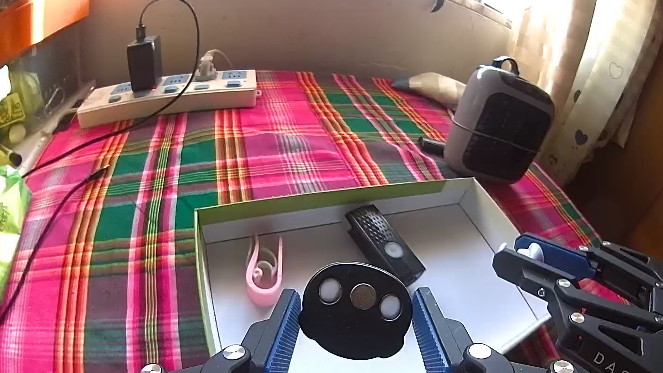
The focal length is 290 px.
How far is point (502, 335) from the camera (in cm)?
19.0
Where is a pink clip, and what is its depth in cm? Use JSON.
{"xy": [264, 274], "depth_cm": 17.2}
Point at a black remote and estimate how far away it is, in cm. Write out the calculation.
Position in the image: (372, 233)
Edges: (352, 210), (411, 282)
Span in the image = √((411 - 352)² + (282 - 210)²) = 93 px
True span ≈ 6.5 cm
Depth = focal length × true span / span in the image = 290 × 6.5 / 93 = 20.3 cm
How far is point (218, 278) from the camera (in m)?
0.171
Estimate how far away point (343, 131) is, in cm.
33.1
